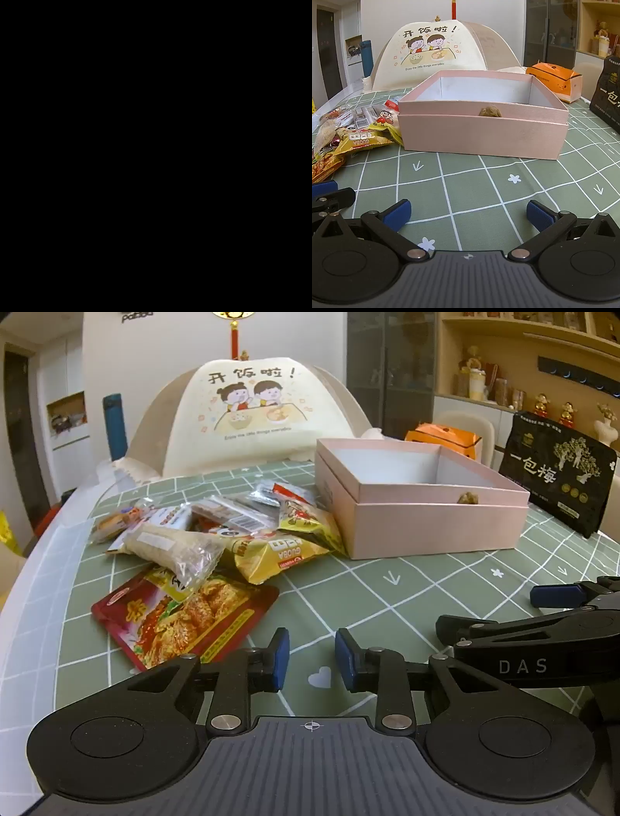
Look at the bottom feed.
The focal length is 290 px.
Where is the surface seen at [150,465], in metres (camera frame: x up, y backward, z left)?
(0.213, -0.513, 0.335)

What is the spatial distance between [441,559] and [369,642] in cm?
12.4

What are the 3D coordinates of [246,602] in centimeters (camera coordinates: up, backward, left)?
(-2.2, -18.4, 4.2)

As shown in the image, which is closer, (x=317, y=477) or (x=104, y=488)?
(x=317, y=477)

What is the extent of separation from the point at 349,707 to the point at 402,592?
10.4 cm

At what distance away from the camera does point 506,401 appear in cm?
104.2

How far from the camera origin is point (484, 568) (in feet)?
0.770

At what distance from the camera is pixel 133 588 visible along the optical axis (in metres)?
0.190

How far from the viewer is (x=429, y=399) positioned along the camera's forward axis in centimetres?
130.9

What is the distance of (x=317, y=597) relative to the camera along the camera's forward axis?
0.207 meters

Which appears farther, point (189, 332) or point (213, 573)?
point (189, 332)

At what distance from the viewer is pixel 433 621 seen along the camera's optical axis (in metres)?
0.185

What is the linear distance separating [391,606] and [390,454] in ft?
0.891

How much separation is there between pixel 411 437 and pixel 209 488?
399 mm

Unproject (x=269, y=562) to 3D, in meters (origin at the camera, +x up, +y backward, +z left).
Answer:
(0.003, -0.190, 0.027)

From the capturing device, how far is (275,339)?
1.478 meters

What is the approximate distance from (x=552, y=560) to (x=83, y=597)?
0.483 meters

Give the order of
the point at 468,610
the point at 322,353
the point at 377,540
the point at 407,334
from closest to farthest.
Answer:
1. the point at 468,610
2. the point at 377,540
3. the point at 407,334
4. the point at 322,353

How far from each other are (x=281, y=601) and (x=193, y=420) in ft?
1.385

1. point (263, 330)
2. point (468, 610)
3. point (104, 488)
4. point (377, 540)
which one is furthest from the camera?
point (263, 330)

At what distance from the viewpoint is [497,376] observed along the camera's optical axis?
3.424 ft

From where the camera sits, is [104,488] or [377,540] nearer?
[377,540]

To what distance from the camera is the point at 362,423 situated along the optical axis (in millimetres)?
756
